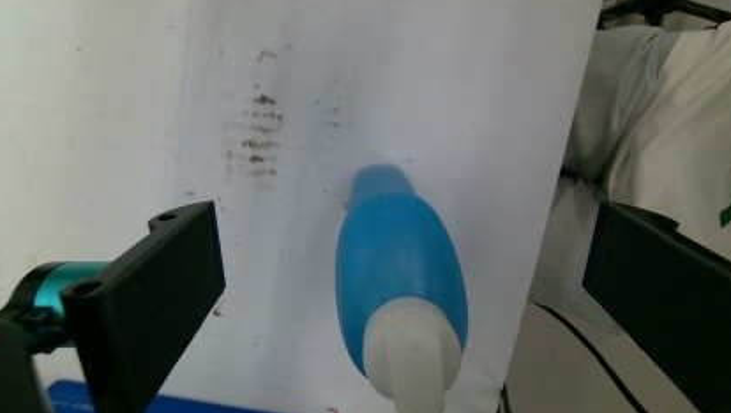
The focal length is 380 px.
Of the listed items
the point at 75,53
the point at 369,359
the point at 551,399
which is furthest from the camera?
the point at 551,399

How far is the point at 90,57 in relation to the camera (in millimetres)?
286

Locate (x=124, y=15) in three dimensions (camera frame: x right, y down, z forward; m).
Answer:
(-0.177, -0.141, 0.281)

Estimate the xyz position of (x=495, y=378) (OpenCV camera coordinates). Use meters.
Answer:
(0.116, 0.153, 0.338)

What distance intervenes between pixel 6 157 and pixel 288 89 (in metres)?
0.227

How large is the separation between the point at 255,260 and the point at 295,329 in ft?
0.227

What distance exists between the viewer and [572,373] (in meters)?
1.050

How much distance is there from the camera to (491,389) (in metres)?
0.340

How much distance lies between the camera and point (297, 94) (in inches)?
11.54

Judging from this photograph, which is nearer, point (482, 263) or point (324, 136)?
point (324, 136)

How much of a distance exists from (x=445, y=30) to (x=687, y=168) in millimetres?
287

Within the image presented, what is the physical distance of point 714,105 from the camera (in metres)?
0.373

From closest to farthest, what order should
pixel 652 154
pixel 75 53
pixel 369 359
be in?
1. pixel 369 359
2. pixel 75 53
3. pixel 652 154

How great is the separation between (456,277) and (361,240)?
0.040m

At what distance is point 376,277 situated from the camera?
0.462ft

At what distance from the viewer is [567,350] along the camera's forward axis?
1035 millimetres

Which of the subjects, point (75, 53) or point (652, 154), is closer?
point (75, 53)

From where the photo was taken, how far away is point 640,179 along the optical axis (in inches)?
15.25

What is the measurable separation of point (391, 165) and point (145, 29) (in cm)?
20.9

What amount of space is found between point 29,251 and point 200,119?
181 millimetres

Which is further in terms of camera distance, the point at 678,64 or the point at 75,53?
the point at 678,64

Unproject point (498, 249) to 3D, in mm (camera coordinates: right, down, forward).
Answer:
(111, 36, 317)

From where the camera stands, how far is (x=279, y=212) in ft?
1.013
